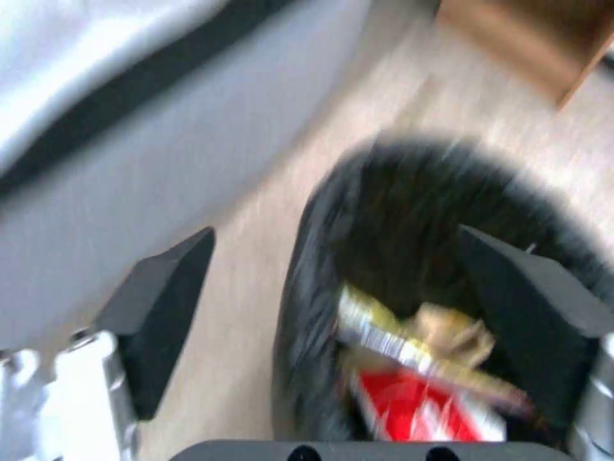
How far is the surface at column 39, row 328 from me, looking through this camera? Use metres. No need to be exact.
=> Approximately 0.39 metres.
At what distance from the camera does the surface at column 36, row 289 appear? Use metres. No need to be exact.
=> Approximately 0.35 metres.
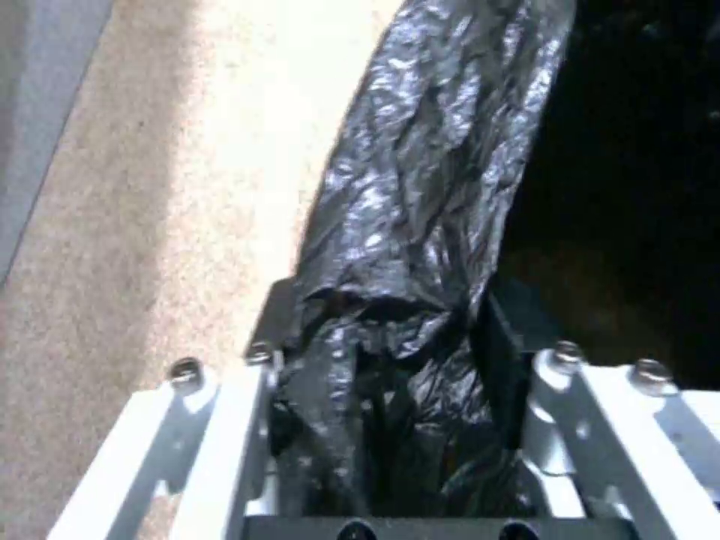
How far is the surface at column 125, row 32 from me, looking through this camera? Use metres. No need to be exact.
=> Approximately 0.41 metres.
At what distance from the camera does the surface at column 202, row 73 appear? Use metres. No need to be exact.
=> Approximately 0.40 metres.
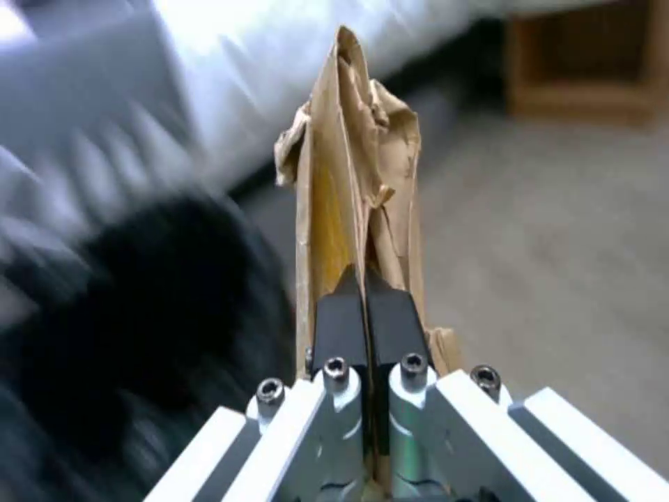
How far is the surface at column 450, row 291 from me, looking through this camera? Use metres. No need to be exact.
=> Approximately 0.71 metres.
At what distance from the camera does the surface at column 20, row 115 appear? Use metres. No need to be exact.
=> Approximately 0.53 metres.
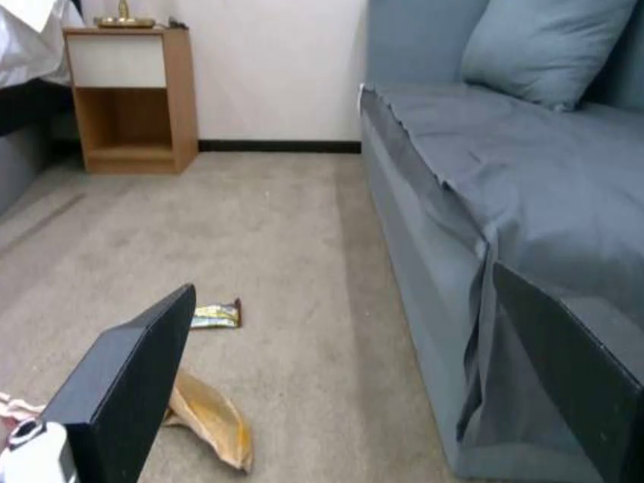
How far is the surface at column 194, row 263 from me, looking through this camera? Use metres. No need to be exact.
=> Approximately 1.01 metres.
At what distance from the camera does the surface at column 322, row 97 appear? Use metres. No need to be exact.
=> Approximately 1.82 metres.
